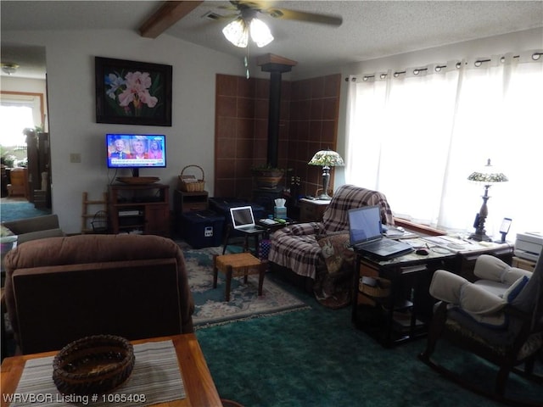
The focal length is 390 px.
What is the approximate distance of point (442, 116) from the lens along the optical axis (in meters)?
3.63

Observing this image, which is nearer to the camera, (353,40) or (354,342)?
(354,342)

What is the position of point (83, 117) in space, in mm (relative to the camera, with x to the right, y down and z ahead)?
(-2271, -1041, 4742)

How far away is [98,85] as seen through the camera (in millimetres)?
4703

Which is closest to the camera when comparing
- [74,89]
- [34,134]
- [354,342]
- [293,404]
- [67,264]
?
[67,264]

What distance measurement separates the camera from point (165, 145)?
498 cm

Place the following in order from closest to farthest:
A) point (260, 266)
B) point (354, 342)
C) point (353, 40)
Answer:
point (354, 342), point (260, 266), point (353, 40)

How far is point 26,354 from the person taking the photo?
169 centimetres

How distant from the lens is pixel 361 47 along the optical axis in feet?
13.4

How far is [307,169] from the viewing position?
5.53 meters

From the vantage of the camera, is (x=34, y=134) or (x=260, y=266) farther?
(x=34, y=134)

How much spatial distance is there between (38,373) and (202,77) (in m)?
4.61

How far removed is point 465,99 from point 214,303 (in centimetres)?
277

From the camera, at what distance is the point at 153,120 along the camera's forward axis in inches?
200

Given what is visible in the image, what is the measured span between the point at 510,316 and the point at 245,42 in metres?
2.42

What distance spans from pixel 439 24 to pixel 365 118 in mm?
1429

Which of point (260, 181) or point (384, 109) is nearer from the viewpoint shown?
point (384, 109)

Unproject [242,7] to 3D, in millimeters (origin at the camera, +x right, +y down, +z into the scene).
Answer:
(-196, -1314, 2625)

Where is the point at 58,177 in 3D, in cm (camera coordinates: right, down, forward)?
(-258, -31, 474)

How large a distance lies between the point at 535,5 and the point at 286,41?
7.88ft

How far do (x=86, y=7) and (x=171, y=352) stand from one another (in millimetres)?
3544

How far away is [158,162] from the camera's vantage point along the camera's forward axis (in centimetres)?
496

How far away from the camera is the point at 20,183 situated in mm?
7457
